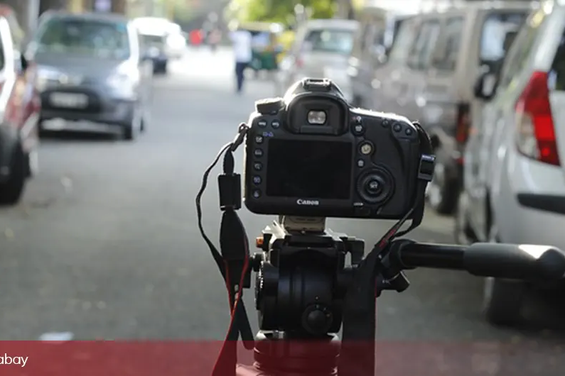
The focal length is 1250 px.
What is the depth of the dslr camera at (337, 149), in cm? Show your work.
Endpoints: (244, 159), (431, 159)
Real span ~ 29.9 cm
Apparent span = 431 - 244 = 187 px
Distance from the camera = focal length * real span / apparent span = 1250 * 29.9 / 187 = 199.9 cm
